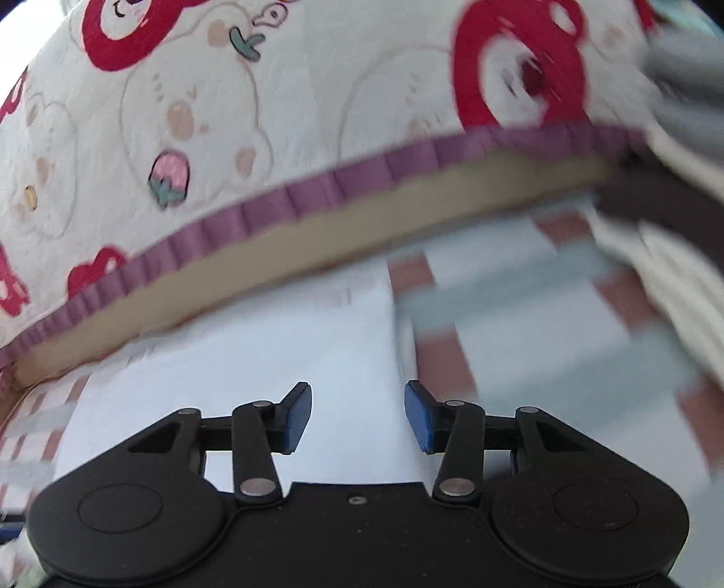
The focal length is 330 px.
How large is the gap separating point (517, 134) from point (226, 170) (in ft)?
1.052

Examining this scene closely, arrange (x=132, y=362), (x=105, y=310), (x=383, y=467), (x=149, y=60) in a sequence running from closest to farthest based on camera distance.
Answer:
(x=383, y=467) → (x=149, y=60) → (x=132, y=362) → (x=105, y=310)

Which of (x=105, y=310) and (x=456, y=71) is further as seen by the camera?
(x=105, y=310)

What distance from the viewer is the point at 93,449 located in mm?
272

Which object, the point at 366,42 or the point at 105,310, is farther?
the point at 105,310

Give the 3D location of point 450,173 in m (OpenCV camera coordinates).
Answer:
(0.107, -0.158, 0.346)

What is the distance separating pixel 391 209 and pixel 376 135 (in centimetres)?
8.8

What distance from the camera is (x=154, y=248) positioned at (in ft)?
1.249

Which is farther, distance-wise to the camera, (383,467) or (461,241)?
(461,241)

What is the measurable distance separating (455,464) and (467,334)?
0.653 ft

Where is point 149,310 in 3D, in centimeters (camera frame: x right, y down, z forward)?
(-31.0, -0.5, 43.9)

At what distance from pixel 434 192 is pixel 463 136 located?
2.96 inches

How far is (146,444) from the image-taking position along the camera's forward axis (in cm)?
7.0

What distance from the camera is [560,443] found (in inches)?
2.86

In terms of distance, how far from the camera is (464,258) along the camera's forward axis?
1.078ft

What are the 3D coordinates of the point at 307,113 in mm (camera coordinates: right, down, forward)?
(-49, -206, 302)

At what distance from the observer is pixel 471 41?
0.245 m

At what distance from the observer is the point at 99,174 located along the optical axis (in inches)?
12.33

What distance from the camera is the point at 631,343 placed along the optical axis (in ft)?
0.593

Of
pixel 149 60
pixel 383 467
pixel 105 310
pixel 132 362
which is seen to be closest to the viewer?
pixel 383 467

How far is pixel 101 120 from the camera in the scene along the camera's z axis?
0.274m

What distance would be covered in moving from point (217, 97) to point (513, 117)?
1.026 feet

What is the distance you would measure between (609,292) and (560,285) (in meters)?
0.046
